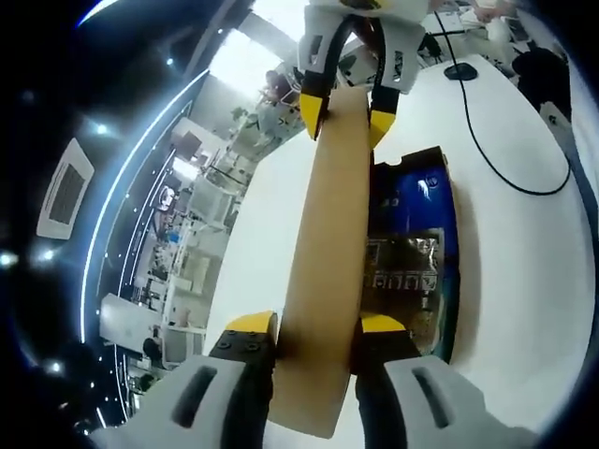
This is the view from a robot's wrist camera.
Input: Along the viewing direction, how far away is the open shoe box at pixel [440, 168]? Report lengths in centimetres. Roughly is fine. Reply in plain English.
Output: The open shoe box at pixel [440, 168] is at a depth of 23cm.
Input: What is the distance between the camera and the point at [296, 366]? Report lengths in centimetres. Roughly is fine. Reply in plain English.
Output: Seen from the camera, the point at [296, 366] lies at a depth of 9cm.
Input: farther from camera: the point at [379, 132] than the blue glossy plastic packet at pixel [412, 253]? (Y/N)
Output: N
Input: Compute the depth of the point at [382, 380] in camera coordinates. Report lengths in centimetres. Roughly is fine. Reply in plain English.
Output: The point at [382, 380] lies at roughly 5cm from the camera.
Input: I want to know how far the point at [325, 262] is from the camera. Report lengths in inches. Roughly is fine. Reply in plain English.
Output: In this image, the depth of the point at [325, 262] is roughly 4in.
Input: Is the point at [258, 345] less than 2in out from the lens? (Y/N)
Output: N
